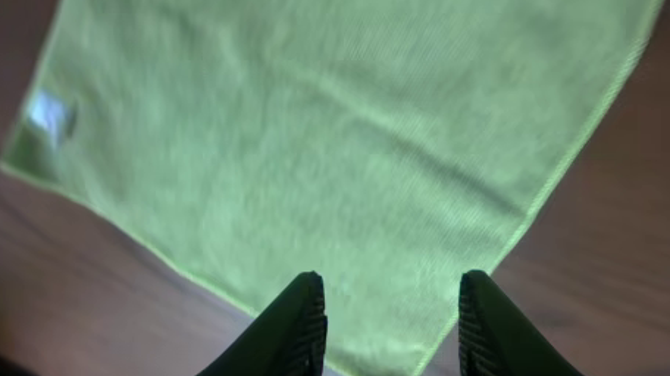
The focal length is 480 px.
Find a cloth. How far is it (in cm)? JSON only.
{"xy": [347, 41], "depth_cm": 25.3}
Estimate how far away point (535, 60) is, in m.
0.235
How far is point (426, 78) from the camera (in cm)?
24.8
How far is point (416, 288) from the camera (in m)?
0.274
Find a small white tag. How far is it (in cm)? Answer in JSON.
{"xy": [49, 113], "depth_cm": 30.4}
